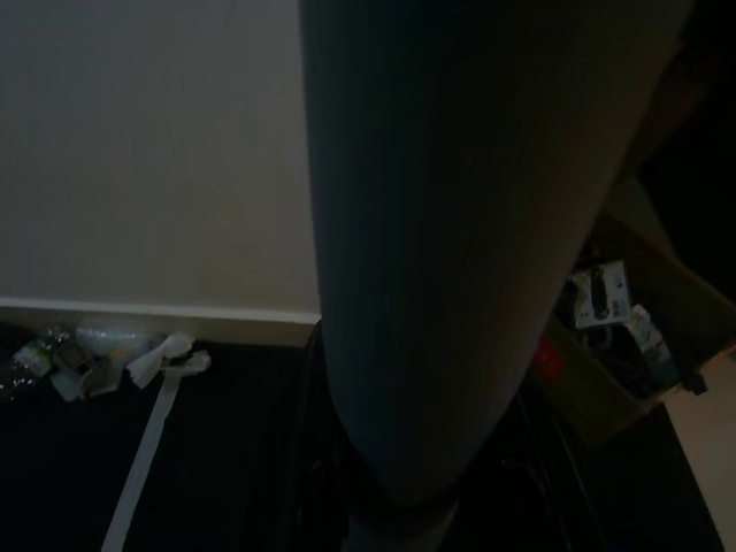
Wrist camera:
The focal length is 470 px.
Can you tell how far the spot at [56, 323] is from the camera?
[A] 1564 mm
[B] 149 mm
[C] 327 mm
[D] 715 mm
D
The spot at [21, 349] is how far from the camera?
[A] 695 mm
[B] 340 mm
A
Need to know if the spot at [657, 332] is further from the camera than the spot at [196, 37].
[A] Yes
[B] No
A
